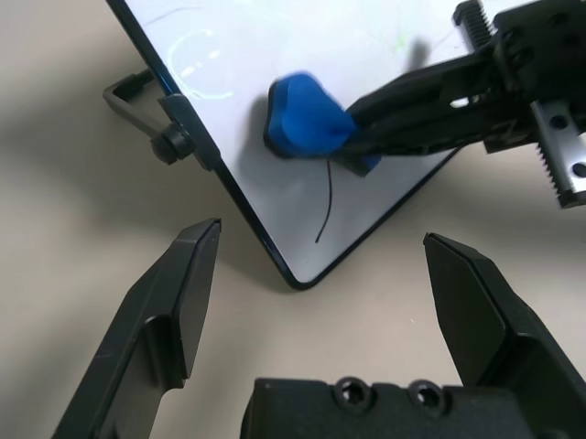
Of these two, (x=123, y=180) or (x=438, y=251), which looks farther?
(x=123, y=180)

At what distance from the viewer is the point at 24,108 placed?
0.718ft

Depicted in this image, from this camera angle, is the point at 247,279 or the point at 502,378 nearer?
the point at 502,378

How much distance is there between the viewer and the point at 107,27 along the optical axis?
238mm

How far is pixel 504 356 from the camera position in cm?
8.1

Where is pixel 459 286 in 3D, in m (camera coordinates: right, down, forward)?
(0.047, 0.018, 0.101)

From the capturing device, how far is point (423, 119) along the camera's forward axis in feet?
0.569

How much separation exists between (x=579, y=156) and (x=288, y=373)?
162mm

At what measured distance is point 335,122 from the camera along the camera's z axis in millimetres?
176

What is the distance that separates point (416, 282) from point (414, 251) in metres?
0.019

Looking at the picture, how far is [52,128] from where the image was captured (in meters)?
0.218

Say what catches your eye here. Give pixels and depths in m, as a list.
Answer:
- eraser (307, 120): 0.166 m

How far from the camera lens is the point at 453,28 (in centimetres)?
22.9

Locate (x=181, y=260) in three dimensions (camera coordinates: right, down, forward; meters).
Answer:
(-0.029, 0.010, 0.093)

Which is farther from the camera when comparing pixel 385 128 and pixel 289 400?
pixel 385 128

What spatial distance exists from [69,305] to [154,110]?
127 mm

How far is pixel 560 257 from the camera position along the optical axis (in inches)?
9.15

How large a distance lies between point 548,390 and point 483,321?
1.8cm
